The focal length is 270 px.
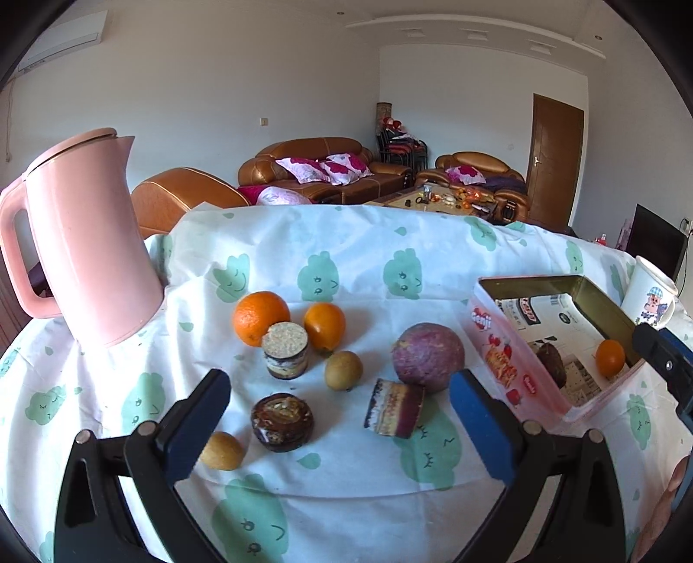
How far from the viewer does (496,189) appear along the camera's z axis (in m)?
2.781

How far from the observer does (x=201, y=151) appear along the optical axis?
188.4 cm

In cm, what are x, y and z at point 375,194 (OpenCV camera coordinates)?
(38.8, -107.2, 263.0)

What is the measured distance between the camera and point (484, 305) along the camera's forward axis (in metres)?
0.197

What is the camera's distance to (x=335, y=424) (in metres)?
0.157

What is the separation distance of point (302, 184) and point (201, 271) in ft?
6.644

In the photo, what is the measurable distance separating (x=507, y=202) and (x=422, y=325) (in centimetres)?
335.4

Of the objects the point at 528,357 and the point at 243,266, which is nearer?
the point at 528,357

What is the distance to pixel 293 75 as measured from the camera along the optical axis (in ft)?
7.350

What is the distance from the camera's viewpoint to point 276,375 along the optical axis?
7.34 inches

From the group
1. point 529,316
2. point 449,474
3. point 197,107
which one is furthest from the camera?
point 197,107

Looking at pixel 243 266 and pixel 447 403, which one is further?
pixel 243 266

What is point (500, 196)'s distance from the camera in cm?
264.3

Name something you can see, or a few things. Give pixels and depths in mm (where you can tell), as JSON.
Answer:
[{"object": "small brownish-green fruit", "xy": [344, 370], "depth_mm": 173}, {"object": "pink kettle", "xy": [86, 242]}, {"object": "purple round fruit", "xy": [428, 357], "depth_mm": 154}, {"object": "pink tin box", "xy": [489, 346], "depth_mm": 189}]

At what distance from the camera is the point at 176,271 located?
0.898ft

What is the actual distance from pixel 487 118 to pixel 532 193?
1.375m

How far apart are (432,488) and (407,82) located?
4972 mm

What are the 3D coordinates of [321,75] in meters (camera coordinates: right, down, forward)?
(-0.228, -2.848, 2.539)
